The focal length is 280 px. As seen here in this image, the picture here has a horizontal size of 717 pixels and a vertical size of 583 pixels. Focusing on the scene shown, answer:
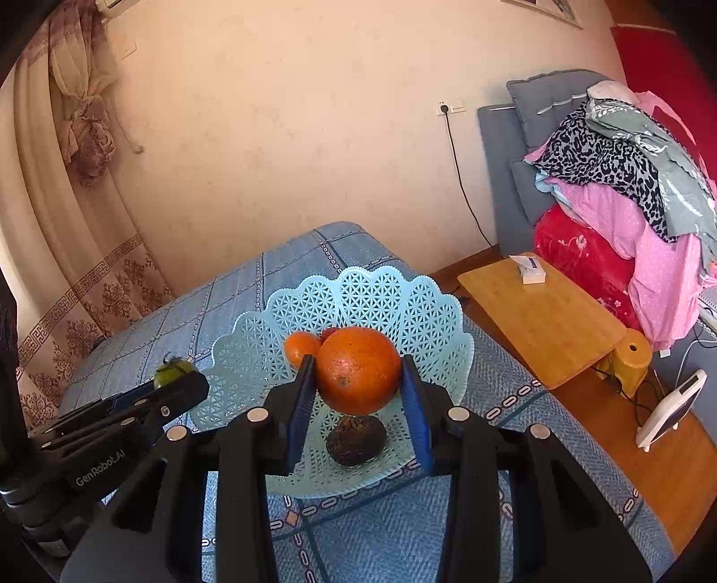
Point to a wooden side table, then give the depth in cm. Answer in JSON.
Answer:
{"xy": [542, 323], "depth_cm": 70.9}

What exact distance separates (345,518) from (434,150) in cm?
134.5

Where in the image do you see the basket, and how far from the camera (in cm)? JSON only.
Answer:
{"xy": [278, 323], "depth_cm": 27.3}

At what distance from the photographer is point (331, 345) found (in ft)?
0.369

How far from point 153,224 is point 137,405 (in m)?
1.225

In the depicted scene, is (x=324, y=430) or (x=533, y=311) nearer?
(x=324, y=430)

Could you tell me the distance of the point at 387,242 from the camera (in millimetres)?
1293

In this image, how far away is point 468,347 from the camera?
0.501ft

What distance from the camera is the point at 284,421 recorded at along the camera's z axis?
7.6cm

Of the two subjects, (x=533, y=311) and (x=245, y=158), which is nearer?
(x=533, y=311)

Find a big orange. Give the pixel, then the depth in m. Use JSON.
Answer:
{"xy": [357, 370], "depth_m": 0.104}

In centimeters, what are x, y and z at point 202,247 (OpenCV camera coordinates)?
(-67.4, -20.8, 107.3)

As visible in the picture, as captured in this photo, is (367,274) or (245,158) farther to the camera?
(245,158)

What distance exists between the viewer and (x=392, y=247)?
4.313 feet

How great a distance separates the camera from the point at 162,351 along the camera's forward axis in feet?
1.231

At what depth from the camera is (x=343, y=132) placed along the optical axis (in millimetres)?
1009

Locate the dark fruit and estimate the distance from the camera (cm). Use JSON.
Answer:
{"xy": [355, 440], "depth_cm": 14.7}

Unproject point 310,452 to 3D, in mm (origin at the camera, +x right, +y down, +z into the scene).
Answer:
(-33, 114, 175)

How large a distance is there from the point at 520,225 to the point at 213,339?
1406 mm

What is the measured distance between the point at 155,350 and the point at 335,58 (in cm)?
120.1

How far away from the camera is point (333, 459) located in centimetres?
15.2
